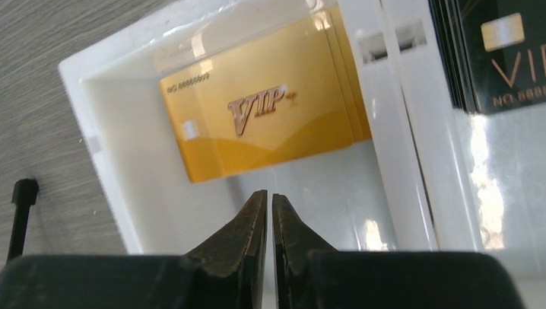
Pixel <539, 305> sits 0.158 m from the camera.
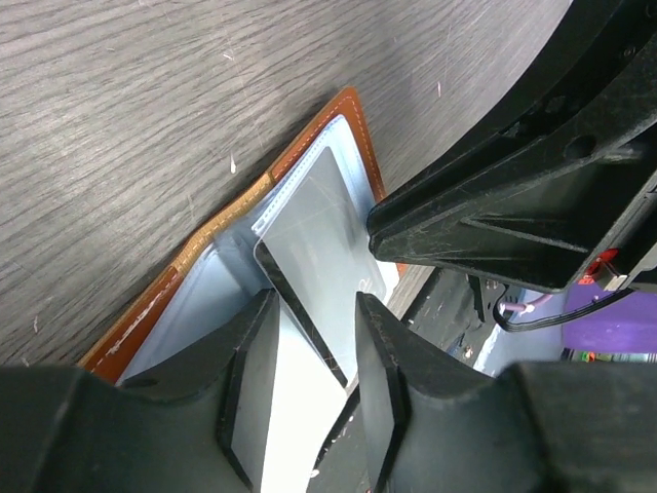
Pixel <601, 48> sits 0.151 m from the camera.
